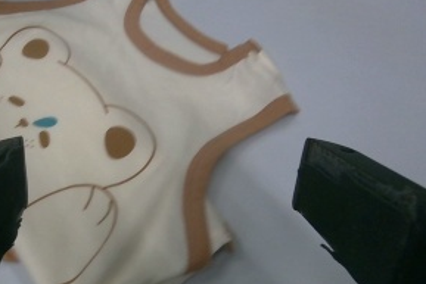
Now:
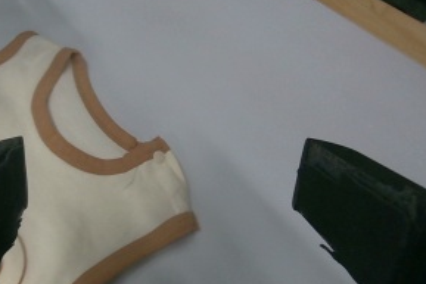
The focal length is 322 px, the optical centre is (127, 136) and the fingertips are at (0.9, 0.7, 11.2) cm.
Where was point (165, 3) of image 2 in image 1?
out of view
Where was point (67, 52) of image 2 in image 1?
out of view
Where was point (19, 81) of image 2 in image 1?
[109, 10]
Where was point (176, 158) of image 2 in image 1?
[268, 56]
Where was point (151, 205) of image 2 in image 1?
[252, 93]
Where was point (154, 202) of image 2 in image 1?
[255, 91]
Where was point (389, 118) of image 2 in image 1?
out of view
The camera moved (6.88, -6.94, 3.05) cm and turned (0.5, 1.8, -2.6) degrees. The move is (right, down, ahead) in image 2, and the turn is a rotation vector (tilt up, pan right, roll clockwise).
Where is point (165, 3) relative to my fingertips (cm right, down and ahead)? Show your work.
In image 1: out of view, so can't triangulate
Estimated depth ≈ 32.2 cm
Right of the camera = (x − centre x) × depth ÷ focal length = (165 − 127) × 32.2 ÷ 322 = 3.8 cm
Down from the camera = (y − centre y) × depth ÷ focal length = (3 − 136) × 32.2 ÷ 322 = -13.3 cm
From the fingertips = (right, down, depth) − fingertips = (3.8, -13.3, 32.2) − (0.9, 0.7, 11.2) = (2.9, -14.0, 21.0) cm
Between the fingers? no
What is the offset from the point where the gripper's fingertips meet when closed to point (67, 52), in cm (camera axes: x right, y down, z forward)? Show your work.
In image 1: out of view, so can't triangulate
Estimated depth ≈ 27.7 cm
Right of the camera = (x − centre x) × depth ÷ focal length = (67 − 127) × 27.7 ÷ 322 = -5.2 cm
Down from the camera = (y − centre y) × depth ÷ focal length = (52 − 136) × 27.7 ÷ 322 = -7.2 cm
From the fingertips = (right, down, depth) − fingertips = (-5.2, -7.2, 27.7) − (0.9, 0.7, 11.2) = (-6.1, -7.9, 16.5) cm
Between the fingers? no
